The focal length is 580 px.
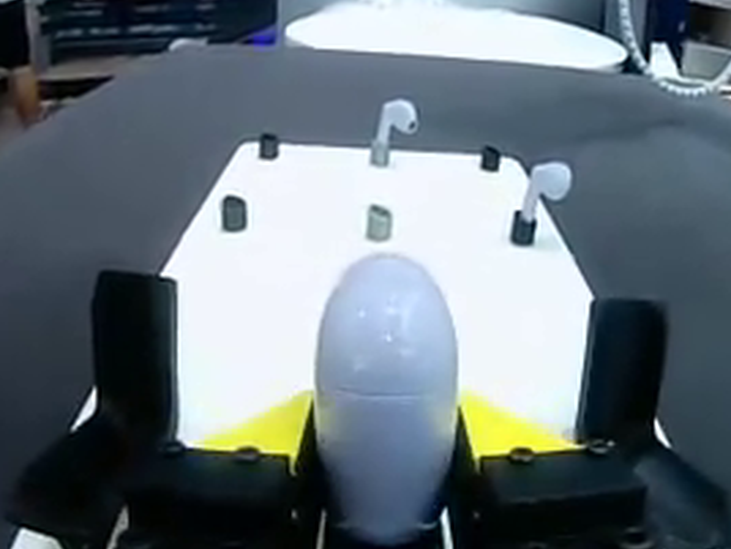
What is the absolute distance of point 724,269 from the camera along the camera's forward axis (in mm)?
225

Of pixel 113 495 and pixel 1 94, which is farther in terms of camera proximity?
pixel 1 94

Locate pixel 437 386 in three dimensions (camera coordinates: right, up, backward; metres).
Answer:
(0.011, -0.018, -0.089)

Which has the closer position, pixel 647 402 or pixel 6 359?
pixel 647 402

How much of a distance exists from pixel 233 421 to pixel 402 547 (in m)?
0.066

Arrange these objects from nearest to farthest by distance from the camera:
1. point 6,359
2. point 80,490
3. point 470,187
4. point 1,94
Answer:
point 80,490
point 6,359
point 470,187
point 1,94

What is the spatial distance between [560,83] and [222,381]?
0.508m

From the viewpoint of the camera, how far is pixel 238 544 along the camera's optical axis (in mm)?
74

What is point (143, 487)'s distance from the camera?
0.249 ft

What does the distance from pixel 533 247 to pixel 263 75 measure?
35.9 centimetres

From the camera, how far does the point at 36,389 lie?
0.147m

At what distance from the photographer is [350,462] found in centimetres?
8.8

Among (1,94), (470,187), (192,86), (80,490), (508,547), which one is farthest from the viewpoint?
(1,94)

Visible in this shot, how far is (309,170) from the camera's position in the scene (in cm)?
28.8

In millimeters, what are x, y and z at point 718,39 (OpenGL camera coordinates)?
(1699, 1058, -2198)

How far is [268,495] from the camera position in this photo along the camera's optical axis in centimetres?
7.7

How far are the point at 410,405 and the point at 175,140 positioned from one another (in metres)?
0.303

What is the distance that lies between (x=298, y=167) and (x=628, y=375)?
8.20 inches

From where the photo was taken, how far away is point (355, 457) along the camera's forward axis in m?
0.087

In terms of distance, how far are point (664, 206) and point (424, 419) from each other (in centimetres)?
26.0

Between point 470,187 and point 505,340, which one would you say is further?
point 470,187

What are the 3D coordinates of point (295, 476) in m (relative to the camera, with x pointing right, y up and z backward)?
(-0.011, -0.032, -0.087)

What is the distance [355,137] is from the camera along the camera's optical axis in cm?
36.6
